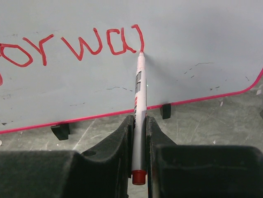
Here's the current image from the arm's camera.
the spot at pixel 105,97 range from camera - 23.7 cm
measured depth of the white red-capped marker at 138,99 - 15.2 cm
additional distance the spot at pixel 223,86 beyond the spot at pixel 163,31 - 7.5 cm
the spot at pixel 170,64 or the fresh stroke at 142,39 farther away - the spot at pixel 170,64
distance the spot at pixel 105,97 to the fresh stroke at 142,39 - 9.3 cm
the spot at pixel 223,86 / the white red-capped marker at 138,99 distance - 16.2 cm
